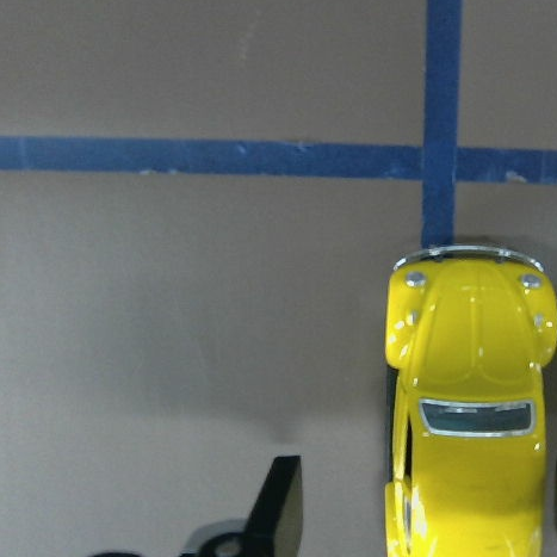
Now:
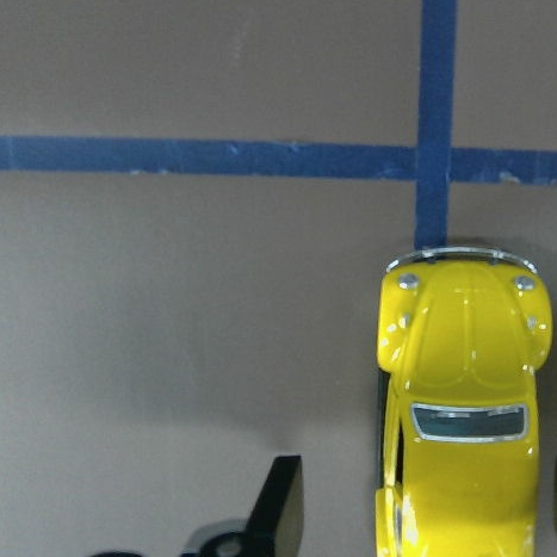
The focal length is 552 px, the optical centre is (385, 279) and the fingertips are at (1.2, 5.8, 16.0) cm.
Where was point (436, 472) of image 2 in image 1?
[444, 466]
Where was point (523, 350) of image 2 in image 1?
[529, 347]
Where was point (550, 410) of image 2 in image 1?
[556, 407]
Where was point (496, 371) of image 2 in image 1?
[503, 368]
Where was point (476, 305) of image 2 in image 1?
[483, 303]
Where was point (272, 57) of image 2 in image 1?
[279, 60]
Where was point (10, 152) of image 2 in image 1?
[21, 152]
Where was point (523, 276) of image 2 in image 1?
[529, 274]
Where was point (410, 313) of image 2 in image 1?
[418, 310]
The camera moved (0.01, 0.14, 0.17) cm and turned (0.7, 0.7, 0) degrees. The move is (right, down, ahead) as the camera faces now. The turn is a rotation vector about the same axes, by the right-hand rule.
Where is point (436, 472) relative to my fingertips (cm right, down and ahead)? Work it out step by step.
Same point in image 1: (444, 466)
Lens distortion: small
Without the rotation = (444, 466) rotated by (-0.7, -0.7, 0) degrees = (437, 473)
Disparity in x = 437 − 436 = 1 px, too small to triangulate
Depth by eye ≈ 13.8 cm
Right of the camera = (x − centre x) × depth ÷ focal length = (436 − 385) × 13.8 ÷ 552 = 1.3 cm
Down from the camera = (y − centre y) × depth ÷ focal length = (472 − 279) × 13.8 ÷ 552 = 4.8 cm
From the fingertips = (right, down, depth) − fingertips = (1.3, 4.8, 13.8) − (1.2, 5.8, 16.0) = (0.1, -1.0, -2.2) cm
Is that point where the fingertips would close? maybe
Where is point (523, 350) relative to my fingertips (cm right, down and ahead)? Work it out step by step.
Same point in image 1: (529, 347)
Lens distortion: small
Without the rotation = (529, 347) rotated by (-0.7, -0.7, 0) degrees = (522, 354)
Disparity in y = 354 − 350 = 4 px, too small to triangulate
Depth by eye ≈ 14.7 cm
Right of the camera = (x − centre x) × depth ÷ focal length = (523 − 385) × 14.7 ÷ 552 = 3.7 cm
Down from the camera = (y − centre y) × depth ÷ focal length = (350 − 279) × 14.7 ÷ 552 = 1.9 cm
From the fingertips = (right, down, depth) − fingertips = (3.7, 1.9, 14.7) − (1.2, 5.8, 16.0) = (2.5, -3.9, -1.3) cm
Is that point where the fingertips would close? no
